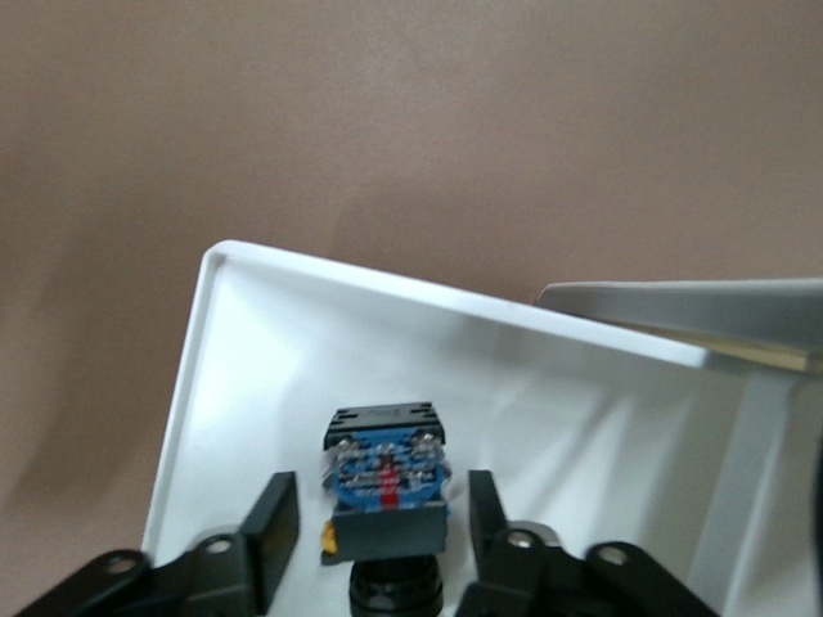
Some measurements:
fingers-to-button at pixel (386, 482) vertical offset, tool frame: up: 0.013 meters
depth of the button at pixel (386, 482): 0.142 meters
